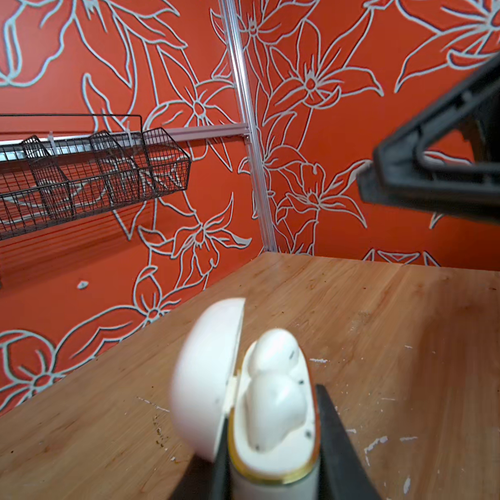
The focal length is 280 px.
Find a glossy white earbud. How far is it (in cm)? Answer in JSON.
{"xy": [274, 396], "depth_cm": 6.9}
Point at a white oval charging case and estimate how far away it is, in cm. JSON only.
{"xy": [211, 384], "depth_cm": 6.7}
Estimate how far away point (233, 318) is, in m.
0.086
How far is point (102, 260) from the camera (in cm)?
61.3
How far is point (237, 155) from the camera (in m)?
0.913
